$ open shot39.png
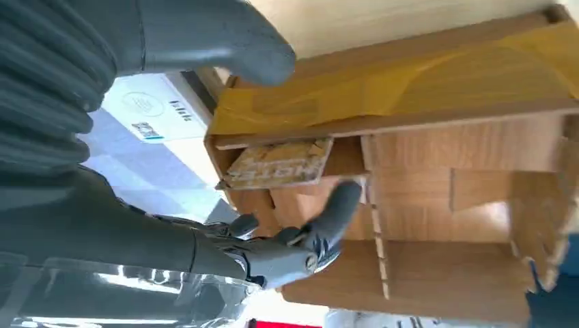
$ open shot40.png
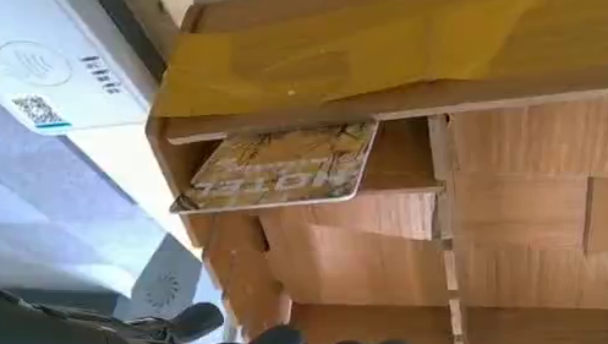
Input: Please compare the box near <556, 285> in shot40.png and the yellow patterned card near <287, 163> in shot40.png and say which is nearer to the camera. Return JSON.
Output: {"estimate": "yellow patterned card"}
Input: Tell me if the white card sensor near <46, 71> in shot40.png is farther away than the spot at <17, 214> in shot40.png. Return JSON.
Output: {"estimate": false}
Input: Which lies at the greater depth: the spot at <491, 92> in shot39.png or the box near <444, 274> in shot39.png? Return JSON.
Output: {"estimate": "box near <444, 274> in shot39.png"}
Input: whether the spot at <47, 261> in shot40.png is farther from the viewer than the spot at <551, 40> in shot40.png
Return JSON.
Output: {"estimate": true}
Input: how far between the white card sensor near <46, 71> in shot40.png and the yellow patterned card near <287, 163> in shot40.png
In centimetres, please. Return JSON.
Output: {"estimate_cm": 13.4}
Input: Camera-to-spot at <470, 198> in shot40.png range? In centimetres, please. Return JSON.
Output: {"estimate_cm": 21.2}
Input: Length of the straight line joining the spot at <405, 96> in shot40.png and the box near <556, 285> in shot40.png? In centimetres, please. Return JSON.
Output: {"estimate_cm": 14.0}
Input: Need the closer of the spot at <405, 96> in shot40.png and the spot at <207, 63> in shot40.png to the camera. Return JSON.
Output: {"estimate": "spot at <405, 96> in shot40.png"}
